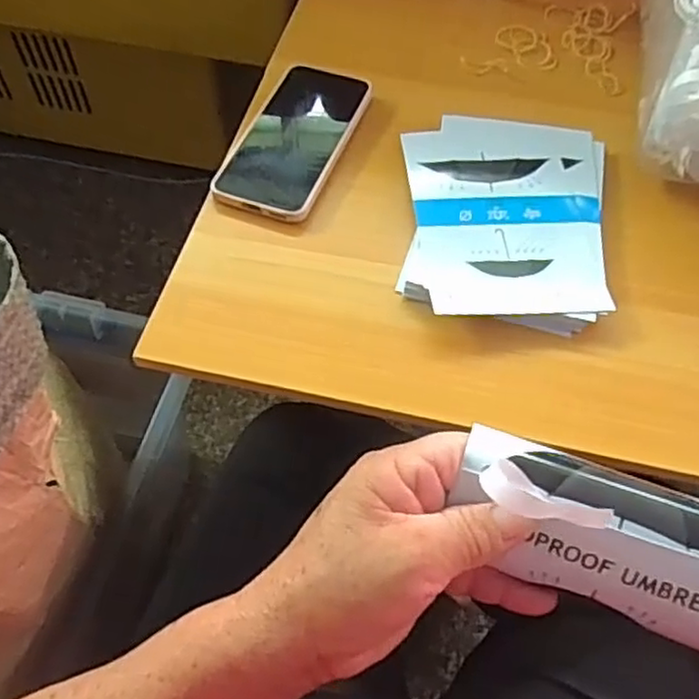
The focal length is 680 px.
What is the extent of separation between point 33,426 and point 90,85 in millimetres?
1050

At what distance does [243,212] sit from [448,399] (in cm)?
20.0

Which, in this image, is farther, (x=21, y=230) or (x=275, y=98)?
(x=21, y=230)

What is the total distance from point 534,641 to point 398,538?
25.9 cm

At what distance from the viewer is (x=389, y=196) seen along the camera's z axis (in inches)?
20.26

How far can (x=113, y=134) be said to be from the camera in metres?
1.29

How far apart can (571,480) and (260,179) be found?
1.140 feet

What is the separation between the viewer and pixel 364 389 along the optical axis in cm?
45.9

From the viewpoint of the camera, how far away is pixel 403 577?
22.6 centimetres

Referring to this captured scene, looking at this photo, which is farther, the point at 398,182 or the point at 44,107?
the point at 44,107

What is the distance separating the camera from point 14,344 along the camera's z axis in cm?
33.1

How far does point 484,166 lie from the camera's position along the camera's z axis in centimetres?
51.6

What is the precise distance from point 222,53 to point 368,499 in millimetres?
877

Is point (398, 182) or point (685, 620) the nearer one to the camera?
point (685, 620)

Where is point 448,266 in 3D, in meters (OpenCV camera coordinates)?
(0.067, -0.057, 0.462)

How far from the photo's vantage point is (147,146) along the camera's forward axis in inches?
50.12

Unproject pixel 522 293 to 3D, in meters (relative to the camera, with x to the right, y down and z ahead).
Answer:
(0.114, -0.037, 0.451)

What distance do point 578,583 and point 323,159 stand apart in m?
0.38

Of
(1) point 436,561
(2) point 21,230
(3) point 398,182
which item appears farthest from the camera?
(2) point 21,230

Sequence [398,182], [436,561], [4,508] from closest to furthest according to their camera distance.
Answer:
[436,561], [4,508], [398,182]

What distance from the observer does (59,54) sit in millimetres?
1208

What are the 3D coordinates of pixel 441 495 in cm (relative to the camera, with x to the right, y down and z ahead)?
(3.4, 5.4, 25.1)

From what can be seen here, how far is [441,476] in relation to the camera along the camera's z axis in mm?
251
